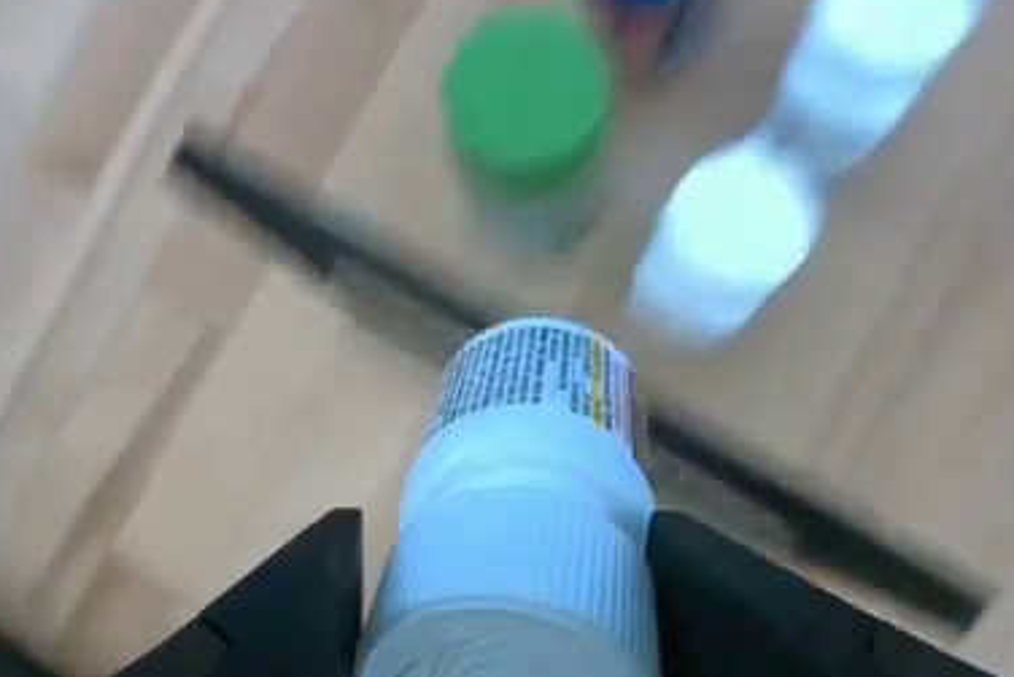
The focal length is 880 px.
> Could you tell me whether the white cap seen at column 740, row 217 would fit into a gap 20 millimetres wide?
no
> i need the depth for the white cap seen at column 740, row 217
No need to be exact.
235 millimetres
> Need to know how long the white cap seen at column 740, row 217 is before moving on. No need to be exact.
64 millimetres
